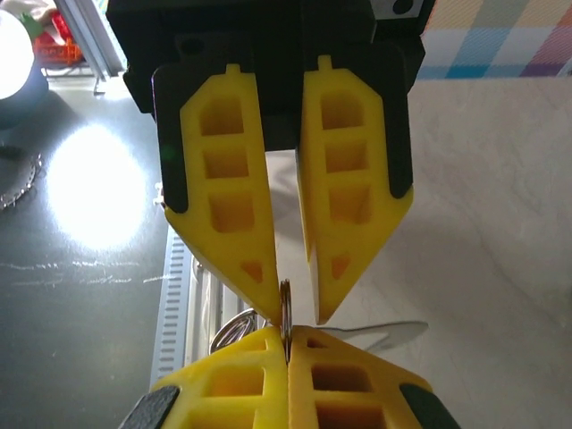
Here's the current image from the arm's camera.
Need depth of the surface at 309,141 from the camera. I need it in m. ~0.087 m
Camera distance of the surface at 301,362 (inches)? ~2.8 in
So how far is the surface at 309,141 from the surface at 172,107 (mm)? ~36 mm
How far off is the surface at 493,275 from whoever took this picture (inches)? ~20.4 in
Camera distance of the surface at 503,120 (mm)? ~671 mm
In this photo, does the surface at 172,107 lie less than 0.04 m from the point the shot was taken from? Nope
